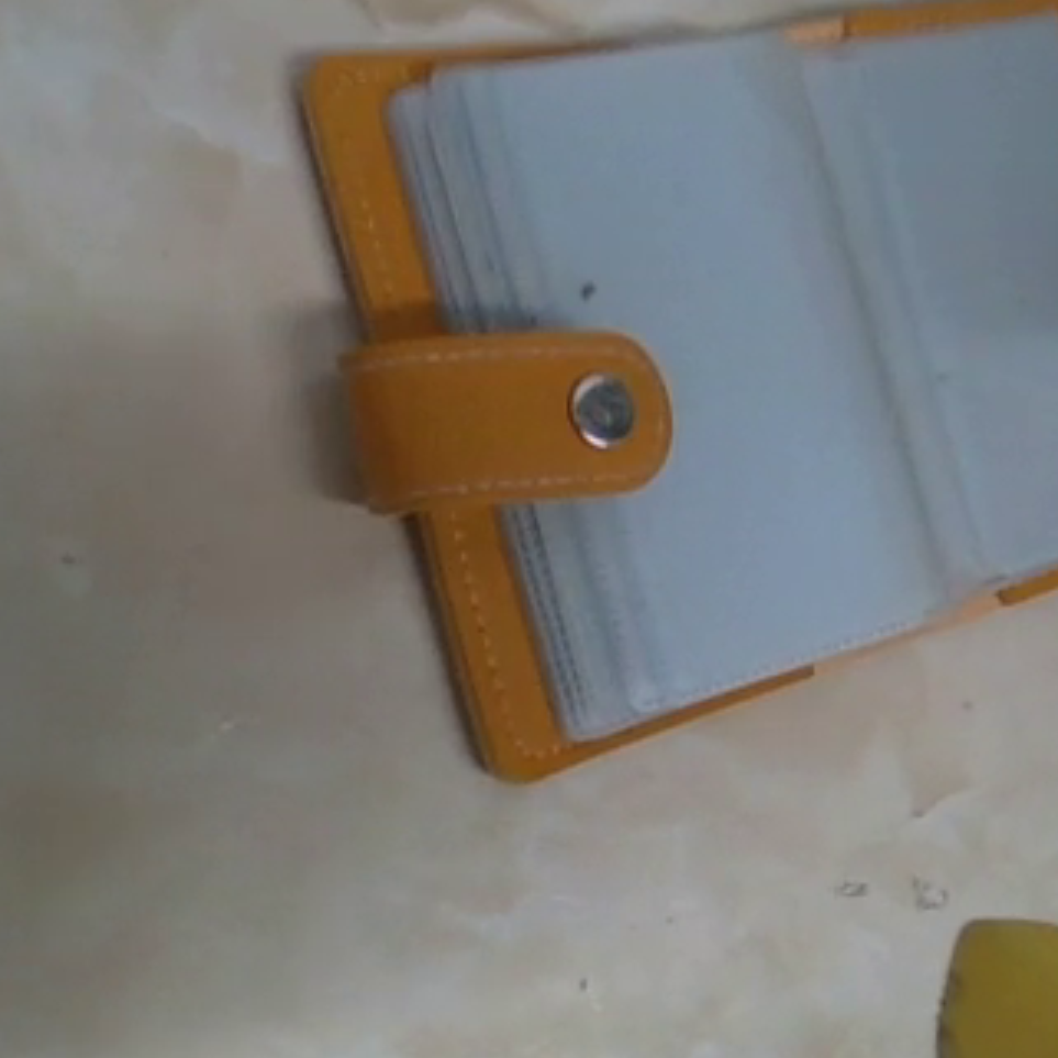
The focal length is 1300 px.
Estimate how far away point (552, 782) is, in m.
0.18
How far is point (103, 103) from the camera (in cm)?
16.9
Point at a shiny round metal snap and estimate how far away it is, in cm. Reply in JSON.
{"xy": [604, 410], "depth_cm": 16.7}
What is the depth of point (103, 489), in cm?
16.0
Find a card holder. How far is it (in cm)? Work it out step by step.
Location: (743, 202)
Endpoints: (681, 44), (840, 657)
Size in the image = √((840 - 681)² + (657 - 44)²) = 633 px
Physical size ≈ 9.6 cm
Depth = focal length × physical size / size in the image = 1300 × 9.6 / 633 = 19.7 cm
